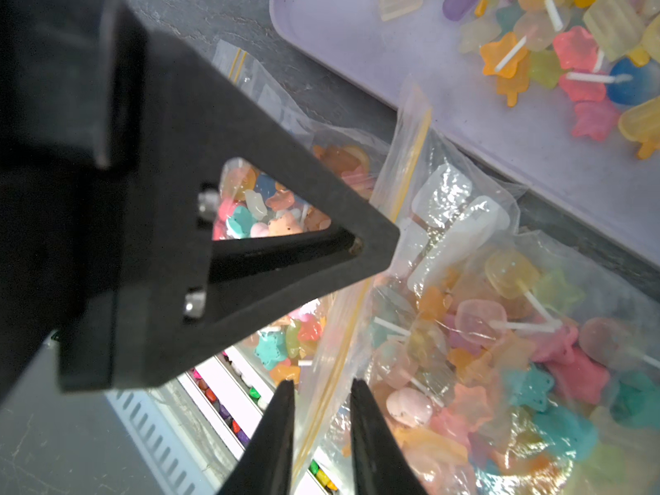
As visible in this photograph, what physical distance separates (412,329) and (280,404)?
0.294 feet

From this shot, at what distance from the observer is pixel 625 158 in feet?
0.475

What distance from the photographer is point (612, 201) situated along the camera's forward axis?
14.6 cm

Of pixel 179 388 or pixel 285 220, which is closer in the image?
pixel 285 220

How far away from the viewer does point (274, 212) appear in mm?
179

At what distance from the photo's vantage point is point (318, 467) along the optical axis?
183 millimetres

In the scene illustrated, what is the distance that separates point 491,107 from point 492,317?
0.364ft

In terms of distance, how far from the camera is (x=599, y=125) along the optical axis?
14.5cm

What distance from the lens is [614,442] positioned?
13.5 centimetres

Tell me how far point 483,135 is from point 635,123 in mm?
64

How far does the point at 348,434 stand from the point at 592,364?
12.9cm

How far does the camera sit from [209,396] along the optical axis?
0.216 m

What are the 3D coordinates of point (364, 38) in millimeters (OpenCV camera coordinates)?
(23, -132, 186)

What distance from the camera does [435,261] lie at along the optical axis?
0.146m

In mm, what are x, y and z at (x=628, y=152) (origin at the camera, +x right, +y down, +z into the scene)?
(149, -44, 144)

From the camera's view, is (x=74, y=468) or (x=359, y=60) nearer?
(x=359, y=60)

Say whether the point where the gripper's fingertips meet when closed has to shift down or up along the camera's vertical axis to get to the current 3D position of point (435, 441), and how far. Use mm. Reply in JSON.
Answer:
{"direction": "down", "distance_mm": 42}

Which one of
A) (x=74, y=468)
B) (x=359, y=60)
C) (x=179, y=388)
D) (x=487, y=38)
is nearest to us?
(x=487, y=38)

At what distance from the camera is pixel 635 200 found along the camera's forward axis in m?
0.144

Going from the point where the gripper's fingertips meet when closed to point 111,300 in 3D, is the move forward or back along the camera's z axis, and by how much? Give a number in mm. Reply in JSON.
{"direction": "back", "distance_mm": 49}

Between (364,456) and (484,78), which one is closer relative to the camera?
(364,456)

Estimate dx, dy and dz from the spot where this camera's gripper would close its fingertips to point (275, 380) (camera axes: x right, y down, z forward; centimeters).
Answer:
(-3.1, 3.0, 8.1)

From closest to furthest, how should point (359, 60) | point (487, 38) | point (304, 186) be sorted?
point (304, 186), point (487, 38), point (359, 60)

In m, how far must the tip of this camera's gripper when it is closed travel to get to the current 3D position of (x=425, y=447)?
0.084

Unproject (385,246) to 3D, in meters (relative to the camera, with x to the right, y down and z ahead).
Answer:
(0.018, -0.001, 0.092)

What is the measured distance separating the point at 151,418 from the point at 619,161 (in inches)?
13.91

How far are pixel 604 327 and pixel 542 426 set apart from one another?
0.174 ft
